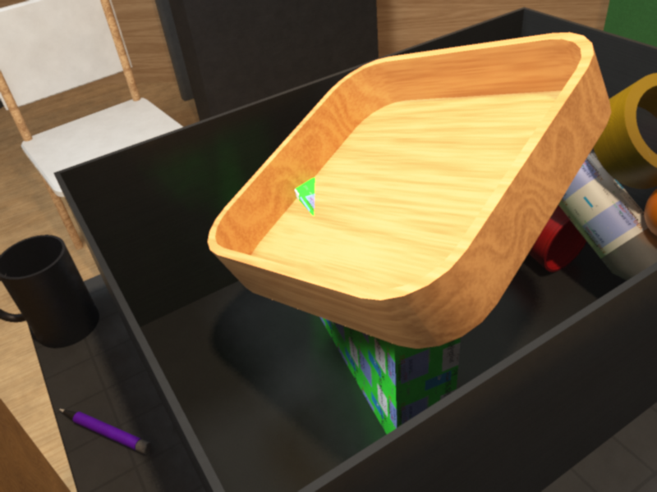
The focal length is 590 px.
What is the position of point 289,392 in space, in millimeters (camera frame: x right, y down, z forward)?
(-39, 148, 592)

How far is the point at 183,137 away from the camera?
23.11 inches

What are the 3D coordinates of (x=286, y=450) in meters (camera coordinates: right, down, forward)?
(-0.039, 0.190, 0.542)

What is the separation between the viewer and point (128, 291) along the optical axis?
64.7cm

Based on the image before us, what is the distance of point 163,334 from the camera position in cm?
66.8

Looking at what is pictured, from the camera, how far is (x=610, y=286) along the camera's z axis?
2.173 feet

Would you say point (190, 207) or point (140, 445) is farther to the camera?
point (190, 207)

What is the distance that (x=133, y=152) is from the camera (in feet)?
1.859

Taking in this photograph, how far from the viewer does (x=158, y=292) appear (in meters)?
0.670

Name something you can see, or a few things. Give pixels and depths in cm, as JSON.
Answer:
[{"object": "marker", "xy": [109, 431], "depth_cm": 56.6}, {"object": "bin", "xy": [419, 186], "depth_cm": 48.7}]

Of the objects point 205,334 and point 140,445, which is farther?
point 205,334

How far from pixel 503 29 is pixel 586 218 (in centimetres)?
29.4

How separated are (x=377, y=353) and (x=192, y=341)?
25.9 cm

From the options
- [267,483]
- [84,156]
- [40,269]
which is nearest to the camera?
[267,483]

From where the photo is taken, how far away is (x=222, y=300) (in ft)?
2.305

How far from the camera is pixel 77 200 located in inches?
22.10

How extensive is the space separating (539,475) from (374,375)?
15.3 cm

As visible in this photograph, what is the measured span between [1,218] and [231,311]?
2.106 m
